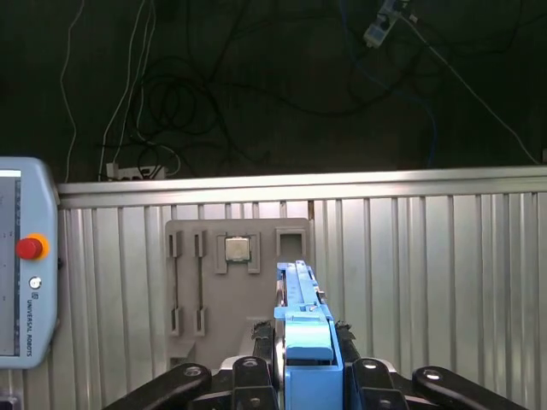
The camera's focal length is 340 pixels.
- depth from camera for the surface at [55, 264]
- It's 0.465 m away.
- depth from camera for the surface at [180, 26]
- It's 1.312 m away.
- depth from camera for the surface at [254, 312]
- It's 0.481 m away.
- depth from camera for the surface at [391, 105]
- It's 1.295 m away.
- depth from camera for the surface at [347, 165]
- It's 1.306 m away.
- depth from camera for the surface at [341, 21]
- It's 1.283 m away.
